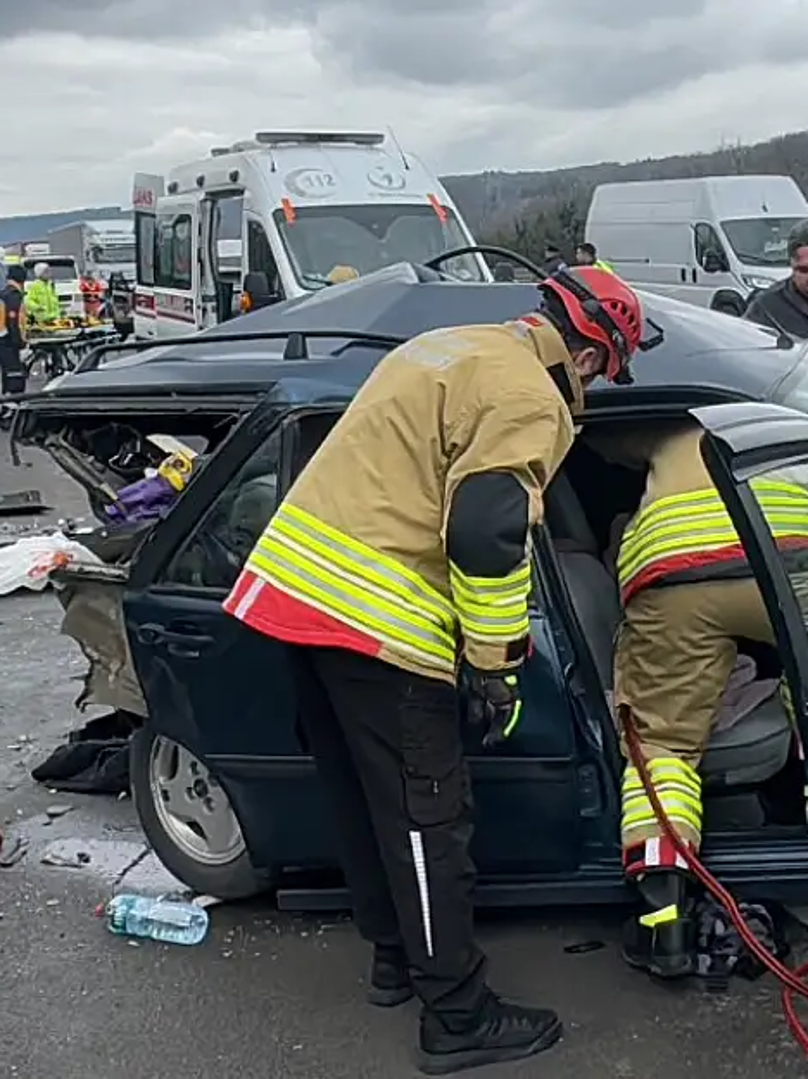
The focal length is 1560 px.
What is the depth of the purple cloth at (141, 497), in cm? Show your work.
Opposite edges: (104, 517), (176, 494)
Real size: about 29.0 cm
Size in the image = sqrt((176 - 104)^2 + (517 - 494)^2) = 76 px
Depth = focal length * real size / size in the image = 1560 * 29.0 / 76 = 595.3 cm
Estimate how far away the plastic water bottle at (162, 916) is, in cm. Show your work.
Opposite edges: (103, 912), (209, 928)
Real size: about 29.0 cm
Size in the image = sqrt((209 - 103)^2 + (928 - 912)^2) = 107 px
Depth = focal length * real size / size in the image = 1560 * 29.0 / 107 = 422.8 cm
